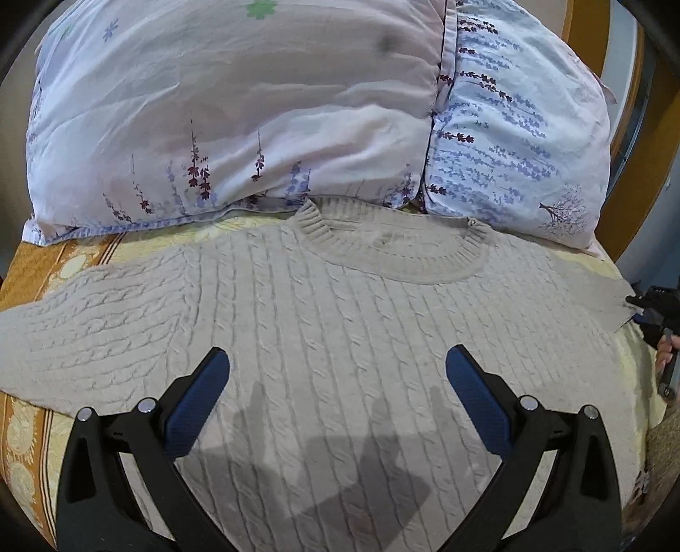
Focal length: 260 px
> What's the distance from my viewpoint to the sweater at column 340, row 323?
18.0 cm
> How far back from the lens is pixel column 293, row 418?
13.4 cm
> Find the depth of pixel column 426, row 178.
27.2 cm
